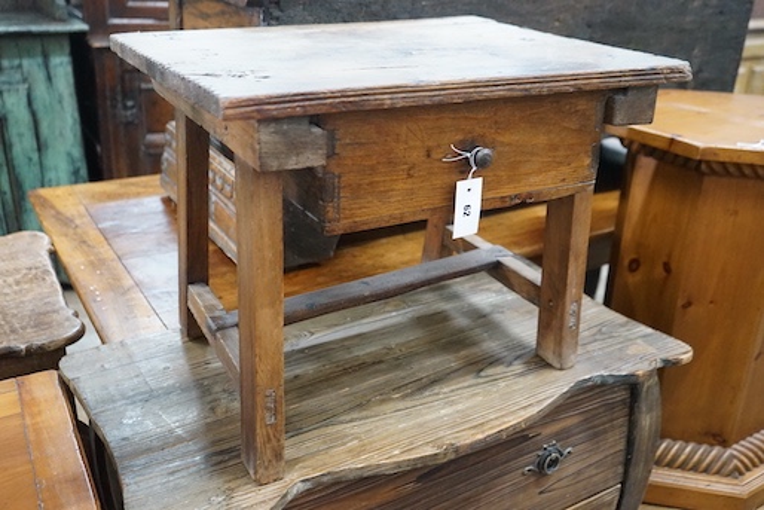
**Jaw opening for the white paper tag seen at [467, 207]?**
0.03m

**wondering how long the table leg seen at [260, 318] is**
0.35m

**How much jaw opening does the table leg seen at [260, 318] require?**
0.05m

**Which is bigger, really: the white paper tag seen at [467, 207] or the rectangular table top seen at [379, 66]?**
the rectangular table top

